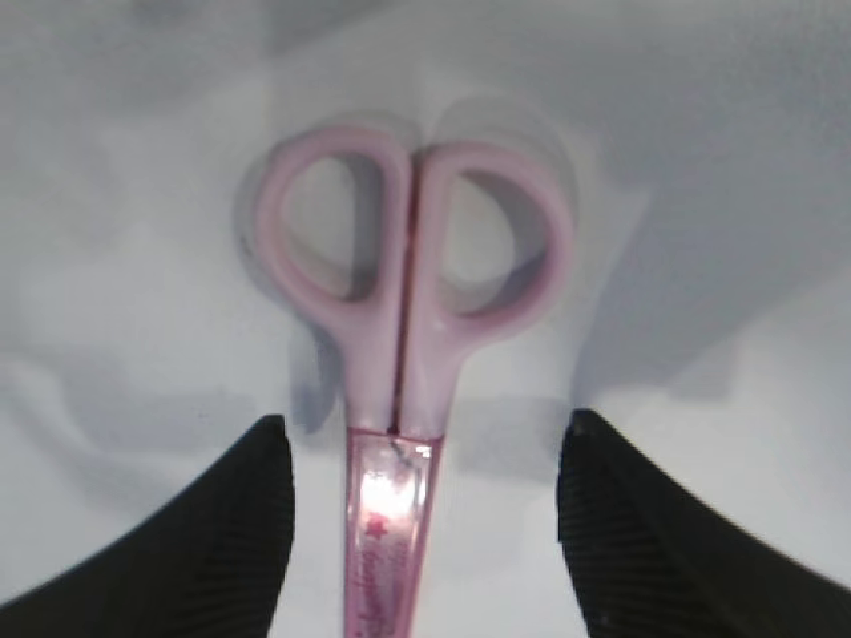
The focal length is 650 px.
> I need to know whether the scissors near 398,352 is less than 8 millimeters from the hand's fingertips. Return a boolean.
false
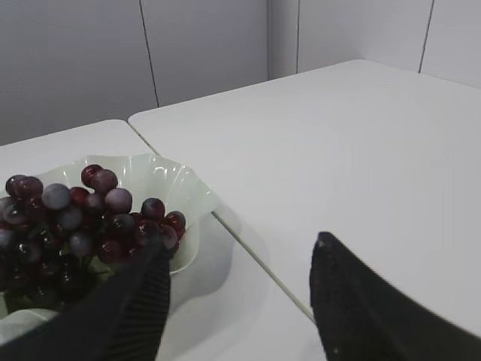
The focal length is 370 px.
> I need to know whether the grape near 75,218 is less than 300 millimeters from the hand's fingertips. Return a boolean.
true
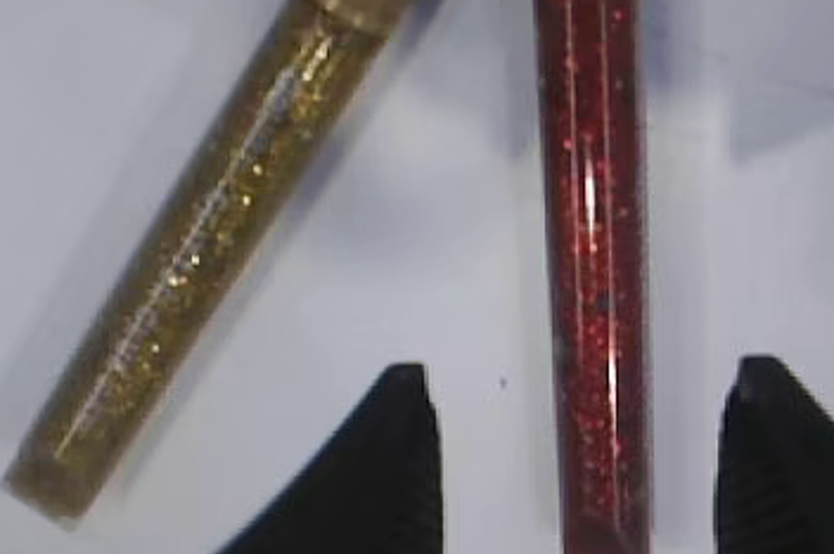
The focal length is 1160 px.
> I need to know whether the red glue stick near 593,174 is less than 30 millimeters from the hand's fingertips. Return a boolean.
false
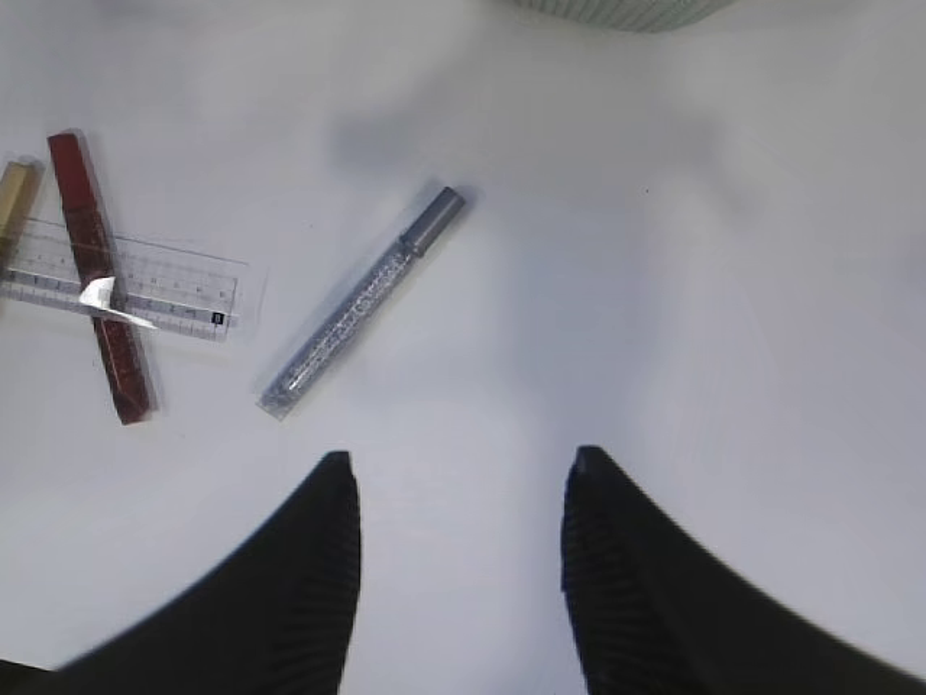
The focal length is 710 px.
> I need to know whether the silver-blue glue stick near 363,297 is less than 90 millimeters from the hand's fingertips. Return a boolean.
false
